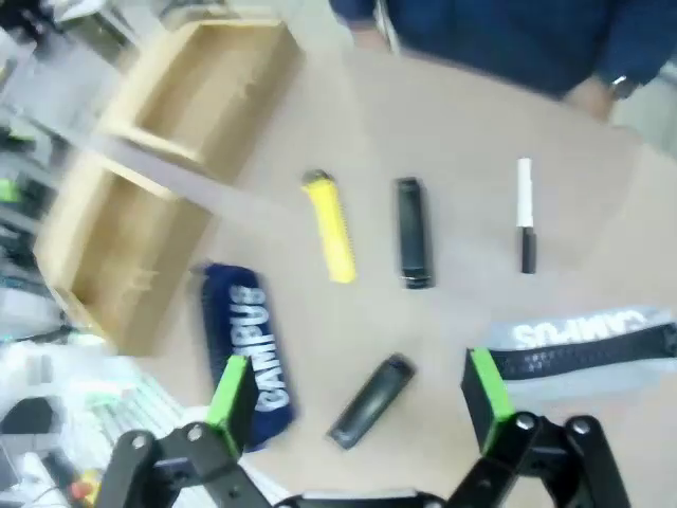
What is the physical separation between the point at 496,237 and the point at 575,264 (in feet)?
0.317

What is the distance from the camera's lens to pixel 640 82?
0.333 m

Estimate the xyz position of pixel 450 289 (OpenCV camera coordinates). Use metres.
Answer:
(0.122, 0.030, 0.406)

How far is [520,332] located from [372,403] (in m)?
0.173

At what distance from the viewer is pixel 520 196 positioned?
0.401 m

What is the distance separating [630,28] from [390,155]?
1.161 feet

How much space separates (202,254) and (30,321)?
214.8 centimetres

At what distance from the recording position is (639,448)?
0.934 feet

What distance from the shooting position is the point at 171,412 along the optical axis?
2.173ft

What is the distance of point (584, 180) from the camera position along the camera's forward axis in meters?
0.378

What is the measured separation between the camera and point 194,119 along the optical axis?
605 mm

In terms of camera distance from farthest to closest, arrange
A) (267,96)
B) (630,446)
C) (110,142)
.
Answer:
(110,142) → (267,96) → (630,446)

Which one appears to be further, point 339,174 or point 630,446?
point 339,174

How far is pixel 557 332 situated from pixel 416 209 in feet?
0.672

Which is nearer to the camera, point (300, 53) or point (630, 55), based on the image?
point (630, 55)

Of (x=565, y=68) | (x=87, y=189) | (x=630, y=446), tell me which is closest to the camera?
(x=630, y=446)

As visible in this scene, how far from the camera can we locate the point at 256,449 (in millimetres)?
385

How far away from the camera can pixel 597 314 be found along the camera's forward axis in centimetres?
34.2

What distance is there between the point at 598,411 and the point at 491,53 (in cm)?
47.0

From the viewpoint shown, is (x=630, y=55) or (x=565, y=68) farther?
(x=565, y=68)

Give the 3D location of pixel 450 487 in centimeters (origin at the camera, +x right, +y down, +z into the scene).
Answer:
(12.0, 24.4, 35.2)

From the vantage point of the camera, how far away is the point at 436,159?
0.446 meters

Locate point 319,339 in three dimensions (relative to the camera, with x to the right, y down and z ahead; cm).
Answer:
(-2.3, 9.1, 44.5)
